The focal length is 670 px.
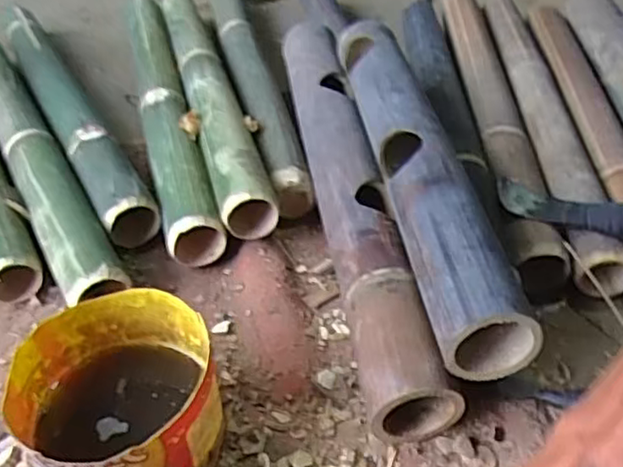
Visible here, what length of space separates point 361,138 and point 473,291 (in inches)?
11.63

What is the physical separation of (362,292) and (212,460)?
18.2cm

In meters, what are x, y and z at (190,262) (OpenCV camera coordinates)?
(-0.124, 0.030, 0.684)

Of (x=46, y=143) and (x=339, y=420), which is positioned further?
(x=46, y=143)

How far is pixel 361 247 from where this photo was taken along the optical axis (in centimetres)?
60.0

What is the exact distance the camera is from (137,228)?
2.258ft

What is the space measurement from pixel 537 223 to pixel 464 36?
444mm

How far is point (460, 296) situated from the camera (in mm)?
492

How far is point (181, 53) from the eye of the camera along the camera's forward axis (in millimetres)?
962

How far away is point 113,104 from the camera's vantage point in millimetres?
954

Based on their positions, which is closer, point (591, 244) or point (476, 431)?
point (476, 431)

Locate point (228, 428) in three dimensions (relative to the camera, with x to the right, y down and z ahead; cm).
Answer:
(-6.7, 15.9, 54.3)

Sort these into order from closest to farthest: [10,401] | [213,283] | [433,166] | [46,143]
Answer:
[10,401] → [433,166] → [213,283] → [46,143]

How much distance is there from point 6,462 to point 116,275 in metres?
0.180

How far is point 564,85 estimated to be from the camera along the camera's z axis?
0.869m

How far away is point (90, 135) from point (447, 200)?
1.449 feet

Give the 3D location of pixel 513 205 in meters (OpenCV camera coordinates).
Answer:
(0.203, -0.029, 0.670)

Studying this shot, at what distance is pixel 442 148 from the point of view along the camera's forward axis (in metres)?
0.639

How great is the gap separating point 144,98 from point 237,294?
34.2cm

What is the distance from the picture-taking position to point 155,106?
85.5 cm

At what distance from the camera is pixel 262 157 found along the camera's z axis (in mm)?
743

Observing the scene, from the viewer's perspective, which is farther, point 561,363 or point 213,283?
point 213,283

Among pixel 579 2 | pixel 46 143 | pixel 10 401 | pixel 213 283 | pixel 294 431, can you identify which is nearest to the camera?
pixel 10 401
